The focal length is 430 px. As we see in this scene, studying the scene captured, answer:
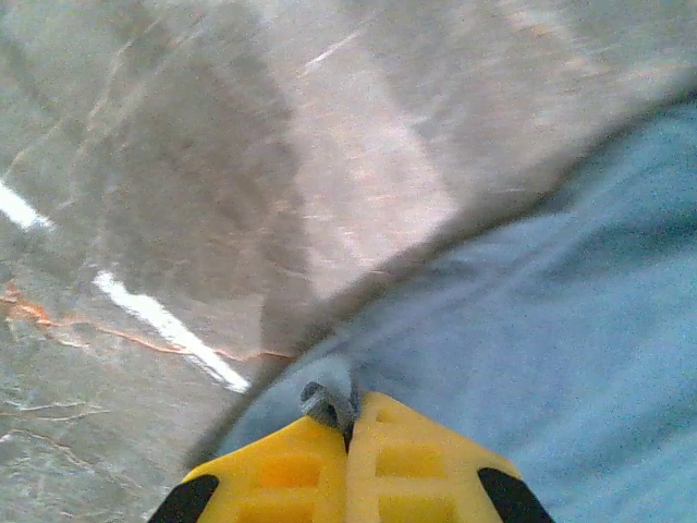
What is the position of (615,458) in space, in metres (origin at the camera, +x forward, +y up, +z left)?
(0.201, -0.093, -0.130)

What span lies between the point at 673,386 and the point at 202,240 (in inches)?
8.44

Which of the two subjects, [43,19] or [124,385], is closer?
[43,19]

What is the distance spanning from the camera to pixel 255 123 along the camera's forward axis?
0.335 feet

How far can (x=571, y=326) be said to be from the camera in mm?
162

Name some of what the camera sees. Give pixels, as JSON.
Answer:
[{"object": "blue hem", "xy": [326, 401]}]

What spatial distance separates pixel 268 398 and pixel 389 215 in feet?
0.23

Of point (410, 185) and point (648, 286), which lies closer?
point (410, 185)

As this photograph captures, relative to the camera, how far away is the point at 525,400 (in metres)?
0.17

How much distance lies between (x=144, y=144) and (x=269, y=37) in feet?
0.12

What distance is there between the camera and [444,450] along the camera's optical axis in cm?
6.9

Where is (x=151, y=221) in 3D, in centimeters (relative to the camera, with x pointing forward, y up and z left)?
(10.4, 1.0, 4.7)

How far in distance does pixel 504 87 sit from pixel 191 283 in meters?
0.10

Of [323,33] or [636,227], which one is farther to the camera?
[636,227]

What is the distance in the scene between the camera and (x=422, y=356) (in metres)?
0.15

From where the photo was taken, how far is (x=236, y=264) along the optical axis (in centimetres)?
11.5

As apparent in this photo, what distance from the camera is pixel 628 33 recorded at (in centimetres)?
12.2

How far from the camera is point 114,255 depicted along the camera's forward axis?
10.5 centimetres
